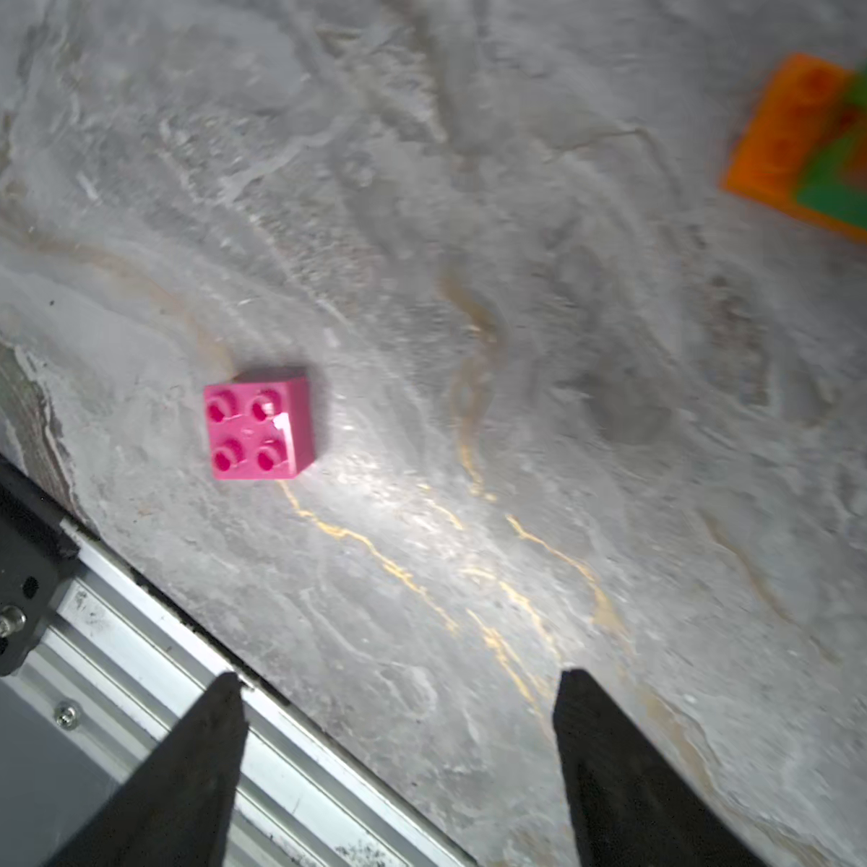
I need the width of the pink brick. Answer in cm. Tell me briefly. It's about 3.5 centimeters across.
